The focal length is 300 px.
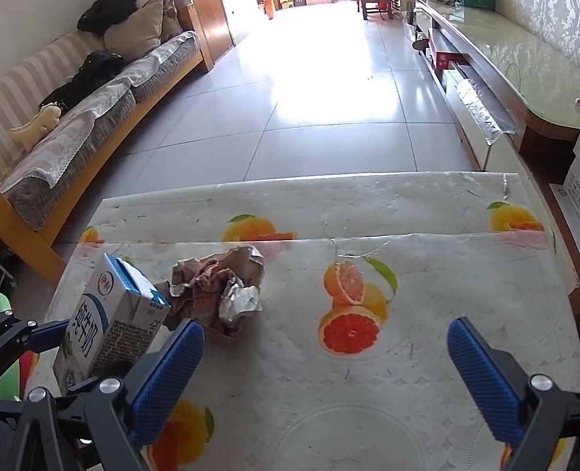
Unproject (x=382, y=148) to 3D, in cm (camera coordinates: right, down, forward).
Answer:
(32.6, -31.0, 100.5)

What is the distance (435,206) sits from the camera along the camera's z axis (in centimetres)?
24.5

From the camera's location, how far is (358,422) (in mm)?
157

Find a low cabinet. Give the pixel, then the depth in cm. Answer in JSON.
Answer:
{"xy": [522, 75], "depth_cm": 47.4}

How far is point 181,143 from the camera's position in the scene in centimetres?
135.4

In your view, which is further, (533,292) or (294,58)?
(294,58)

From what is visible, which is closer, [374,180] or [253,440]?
[253,440]

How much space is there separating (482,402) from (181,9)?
2.449m

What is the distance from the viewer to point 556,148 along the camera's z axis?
428 millimetres

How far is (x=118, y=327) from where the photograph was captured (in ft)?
0.496

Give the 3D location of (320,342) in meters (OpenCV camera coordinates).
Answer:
(0.020, 0.073, 0.198)

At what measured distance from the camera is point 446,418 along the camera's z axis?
0.467ft

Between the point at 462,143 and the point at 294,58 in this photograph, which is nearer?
the point at 462,143

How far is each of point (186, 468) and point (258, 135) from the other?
4.025ft

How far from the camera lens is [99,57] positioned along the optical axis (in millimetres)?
1217

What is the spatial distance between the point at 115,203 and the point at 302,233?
0.922 feet

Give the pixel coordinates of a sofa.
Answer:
(64, 126)

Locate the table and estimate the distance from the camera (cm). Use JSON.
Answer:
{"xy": [426, 417], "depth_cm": 14.7}

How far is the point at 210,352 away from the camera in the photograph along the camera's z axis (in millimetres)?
211

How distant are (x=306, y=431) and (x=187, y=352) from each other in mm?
113
